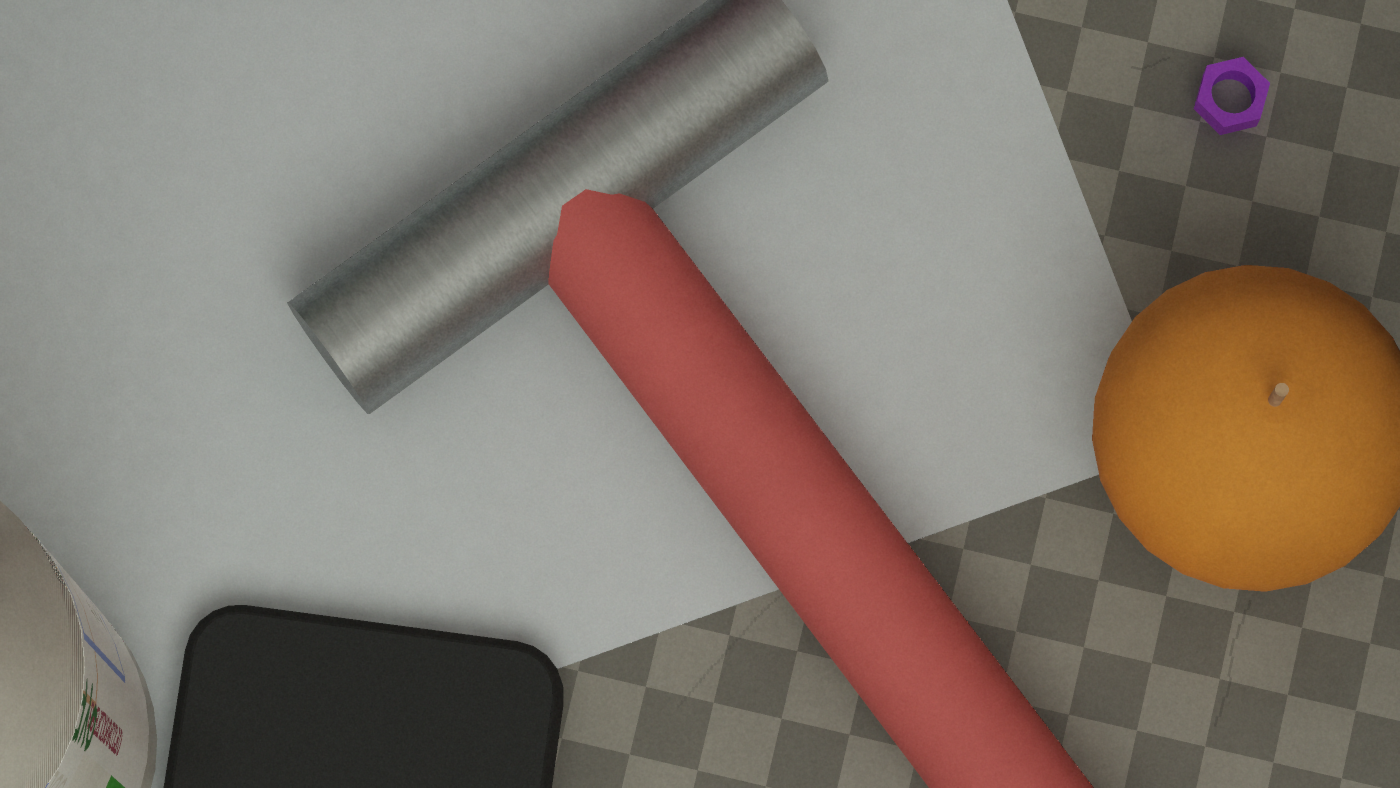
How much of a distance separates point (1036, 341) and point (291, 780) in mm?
167

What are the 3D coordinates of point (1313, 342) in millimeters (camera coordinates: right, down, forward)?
(112, -9, 852)

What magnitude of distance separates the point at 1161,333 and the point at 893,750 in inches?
3.88

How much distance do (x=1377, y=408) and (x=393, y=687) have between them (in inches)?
7.59

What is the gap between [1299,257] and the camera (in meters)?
0.911

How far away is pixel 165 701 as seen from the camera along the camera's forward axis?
0.893 metres

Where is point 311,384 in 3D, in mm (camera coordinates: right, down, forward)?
(-76, -2, 905)

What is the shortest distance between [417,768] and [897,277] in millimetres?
134

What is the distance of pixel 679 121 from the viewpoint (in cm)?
88.9

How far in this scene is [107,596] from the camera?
0.897 metres

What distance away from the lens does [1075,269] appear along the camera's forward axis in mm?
910

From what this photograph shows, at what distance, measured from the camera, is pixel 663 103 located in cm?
88.8

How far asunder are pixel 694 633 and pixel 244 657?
8.6 centimetres

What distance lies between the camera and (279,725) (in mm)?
884

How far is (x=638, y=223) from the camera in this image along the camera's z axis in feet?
2.910

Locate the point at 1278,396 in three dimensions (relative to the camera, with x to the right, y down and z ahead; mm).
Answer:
(104, 0, 838)

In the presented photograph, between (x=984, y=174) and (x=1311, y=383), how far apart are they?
9.5 cm

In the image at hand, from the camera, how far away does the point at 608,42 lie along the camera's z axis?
36.13 inches
